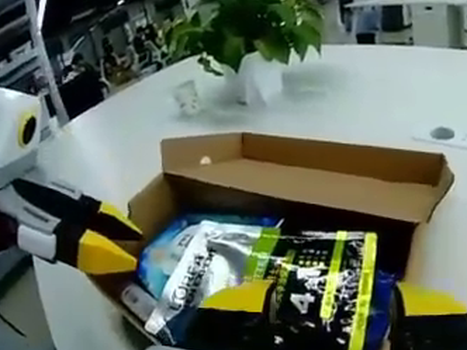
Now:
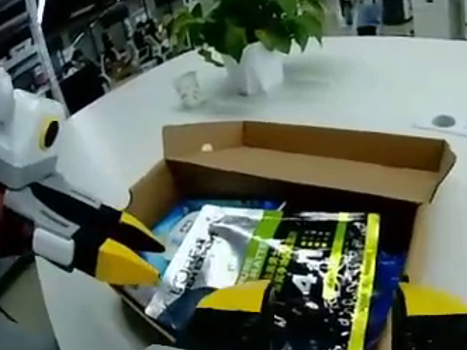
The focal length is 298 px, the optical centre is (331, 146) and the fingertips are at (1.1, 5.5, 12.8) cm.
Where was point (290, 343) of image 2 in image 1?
out of view
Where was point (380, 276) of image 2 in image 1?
[377, 295]
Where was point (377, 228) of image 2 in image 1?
[375, 247]
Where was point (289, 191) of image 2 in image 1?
[287, 208]
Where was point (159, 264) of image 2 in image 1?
[159, 279]
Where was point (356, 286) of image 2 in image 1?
[353, 305]
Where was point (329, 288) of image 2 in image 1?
[327, 307]
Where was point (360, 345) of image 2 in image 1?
out of view
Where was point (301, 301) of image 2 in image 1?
[299, 320]
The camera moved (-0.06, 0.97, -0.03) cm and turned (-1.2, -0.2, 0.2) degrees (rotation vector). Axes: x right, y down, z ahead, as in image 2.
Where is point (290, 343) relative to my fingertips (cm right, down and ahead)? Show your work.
Same point in image 1: out of view, so can't triangulate
Estimated depth: about 14.3 cm
Right of the camera: about -2.3 cm
Down from the camera: about 11.3 cm
From the fingertips = (right, down, depth) - fingertips = (-2.3, 11.3, 14.3) - (1.1, 5.5, 12.8) = (-3.4, 5.8, 1.5) cm
Would closing now pinch that exact spot? no
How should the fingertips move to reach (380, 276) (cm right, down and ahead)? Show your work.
Same point in image 1: (377, 295)
Lens distortion: too large to triangulate
Estimated depth: about 18.3 cm
Right of the camera: about 3.3 cm
Down from the camera: about 8.6 cm
From the fingertips = (right, down, depth) - fingertips = (3.3, 8.6, 18.3) - (1.1, 5.5, 12.8) = (2.2, 3.1, 5.5) cm
Would closing now pinch that exact spot? no
